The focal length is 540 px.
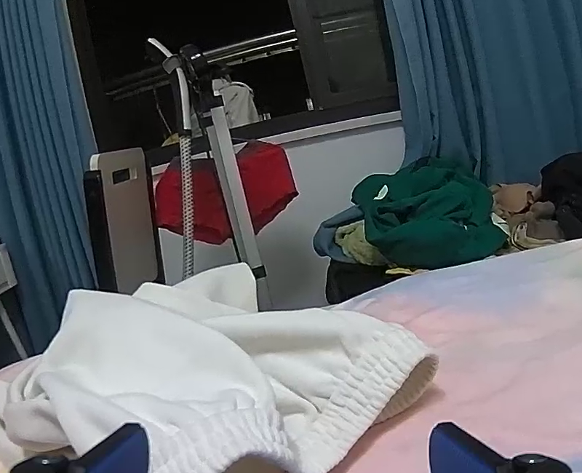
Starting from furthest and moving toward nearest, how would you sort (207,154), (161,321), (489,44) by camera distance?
(489,44), (207,154), (161,321)

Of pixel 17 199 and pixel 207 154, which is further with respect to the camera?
pixel 17 199

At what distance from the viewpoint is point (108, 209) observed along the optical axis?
45.81 inches

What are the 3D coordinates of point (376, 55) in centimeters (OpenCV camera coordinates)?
(31.7, -68.7, 195.2)

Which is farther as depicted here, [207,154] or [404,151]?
[404,151]

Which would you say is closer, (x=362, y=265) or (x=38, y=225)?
(x=362, y=265)

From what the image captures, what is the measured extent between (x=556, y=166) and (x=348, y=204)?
72.8 cm

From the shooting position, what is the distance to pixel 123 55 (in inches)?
85.46

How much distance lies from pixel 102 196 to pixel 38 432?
2.762 ft

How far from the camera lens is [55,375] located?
37.3 cm

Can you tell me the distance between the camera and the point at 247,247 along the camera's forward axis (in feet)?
4.30

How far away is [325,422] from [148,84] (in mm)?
2132

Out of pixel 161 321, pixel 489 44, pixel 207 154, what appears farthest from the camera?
pixel 489 44

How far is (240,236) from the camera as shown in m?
1.31

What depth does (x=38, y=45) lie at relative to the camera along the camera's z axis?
1.83 metres

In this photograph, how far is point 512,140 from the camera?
1.75 metres

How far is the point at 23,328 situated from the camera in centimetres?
199.8

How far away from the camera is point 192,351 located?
1.285 ft

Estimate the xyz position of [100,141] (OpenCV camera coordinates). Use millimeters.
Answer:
(-740, -387, 2020)

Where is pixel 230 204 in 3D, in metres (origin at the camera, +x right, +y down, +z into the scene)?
(-0.146, -0.080, 1.309)

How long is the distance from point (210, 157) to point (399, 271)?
57.5 centimetres

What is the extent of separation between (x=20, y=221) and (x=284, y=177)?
1.10 metres

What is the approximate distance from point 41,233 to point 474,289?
1.77 meters
